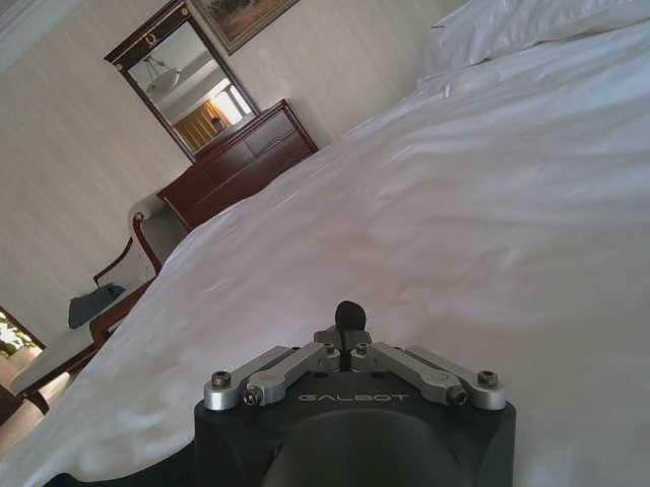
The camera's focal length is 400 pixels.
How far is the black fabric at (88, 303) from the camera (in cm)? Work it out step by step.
True size ≈ 45.0 cm
Endpoints: (68, 317), (115, 285)
Size in the image = √((115 − 68)² + (317 − 285)²) = 57 px
Distance from the camera = focal length × true size / size in the image = 400 × 45.0 / 57 = 315.8 cm
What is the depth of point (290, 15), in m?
2.942
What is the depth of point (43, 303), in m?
3.655
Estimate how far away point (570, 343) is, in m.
0.198
